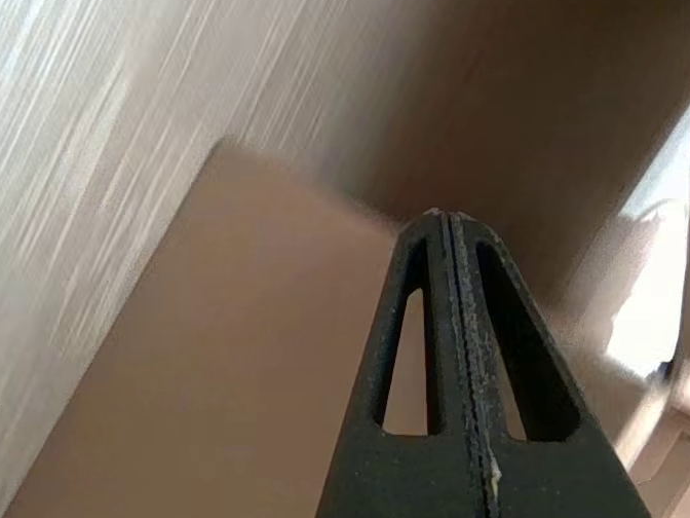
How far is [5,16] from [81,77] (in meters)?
0.021

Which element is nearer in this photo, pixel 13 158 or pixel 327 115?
pixel 13 158

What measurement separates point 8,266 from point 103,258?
0.026 meters

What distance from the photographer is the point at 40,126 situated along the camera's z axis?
6.35 inches

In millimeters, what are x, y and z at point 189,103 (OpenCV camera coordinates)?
(-43, -43, 189)

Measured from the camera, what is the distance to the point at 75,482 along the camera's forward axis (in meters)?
0.192

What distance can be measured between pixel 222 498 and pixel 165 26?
0.121 meters

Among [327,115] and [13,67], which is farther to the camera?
[327,115]

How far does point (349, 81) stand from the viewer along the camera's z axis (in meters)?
0.234

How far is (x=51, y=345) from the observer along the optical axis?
191 mm

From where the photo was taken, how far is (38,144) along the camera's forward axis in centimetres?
16.3

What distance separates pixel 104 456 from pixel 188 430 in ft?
0.099

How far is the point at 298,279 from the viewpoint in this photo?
17.8 cm

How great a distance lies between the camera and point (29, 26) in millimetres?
150

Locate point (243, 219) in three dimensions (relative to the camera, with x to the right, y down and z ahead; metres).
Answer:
(-0.028, -0.011, 0.190)

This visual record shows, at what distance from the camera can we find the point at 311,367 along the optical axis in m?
0.173

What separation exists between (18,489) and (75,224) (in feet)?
0.284

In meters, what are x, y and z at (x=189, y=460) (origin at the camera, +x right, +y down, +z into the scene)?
(-0.040, 0.053, 0.176)

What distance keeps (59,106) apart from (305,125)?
0.279 feet

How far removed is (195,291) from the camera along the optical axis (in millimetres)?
192
